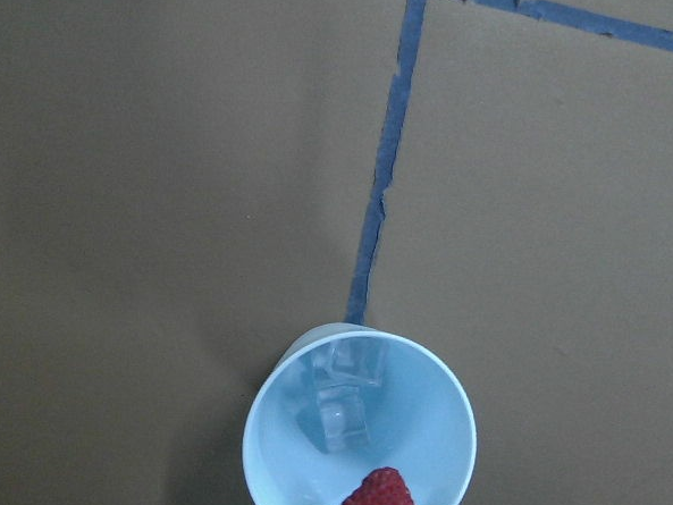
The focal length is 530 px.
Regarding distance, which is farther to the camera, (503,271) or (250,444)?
(503,271)

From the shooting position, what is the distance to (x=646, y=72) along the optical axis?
26.4 centimetres

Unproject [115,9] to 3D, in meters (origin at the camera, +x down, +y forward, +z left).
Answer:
(-0.109, 0.238, 0.099)

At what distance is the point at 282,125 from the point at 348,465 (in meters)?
0.158

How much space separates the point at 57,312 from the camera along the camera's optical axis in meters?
0.239

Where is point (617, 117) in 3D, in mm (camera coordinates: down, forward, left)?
(-68, 264, -141)

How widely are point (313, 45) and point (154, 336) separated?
0.154 m

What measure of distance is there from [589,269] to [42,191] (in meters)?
0.263

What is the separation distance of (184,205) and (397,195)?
0.328 ft

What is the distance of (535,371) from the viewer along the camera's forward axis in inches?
10.38

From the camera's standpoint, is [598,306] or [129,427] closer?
[129,427]

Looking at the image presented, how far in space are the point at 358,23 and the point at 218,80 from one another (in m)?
0.070

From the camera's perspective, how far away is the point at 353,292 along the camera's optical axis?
0.830 feet

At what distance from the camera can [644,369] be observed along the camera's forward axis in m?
0.270

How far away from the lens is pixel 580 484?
26.8 cm

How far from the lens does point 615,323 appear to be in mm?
267

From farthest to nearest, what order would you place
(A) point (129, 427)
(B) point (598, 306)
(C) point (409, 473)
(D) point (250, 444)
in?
(B) point (598, 306) → (A) point (129, 427) → (C) point (409, 473) → (D) point (250, 444)

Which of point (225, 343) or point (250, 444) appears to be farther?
point (225, 343)

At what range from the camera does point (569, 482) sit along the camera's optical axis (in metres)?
0.267

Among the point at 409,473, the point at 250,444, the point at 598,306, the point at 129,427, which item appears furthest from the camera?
the point at 598,306

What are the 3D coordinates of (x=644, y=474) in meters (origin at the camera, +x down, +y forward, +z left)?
(0.116, 0.272, -0.161)

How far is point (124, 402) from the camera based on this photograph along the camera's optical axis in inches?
9.58

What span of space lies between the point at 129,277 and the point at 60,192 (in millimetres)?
48
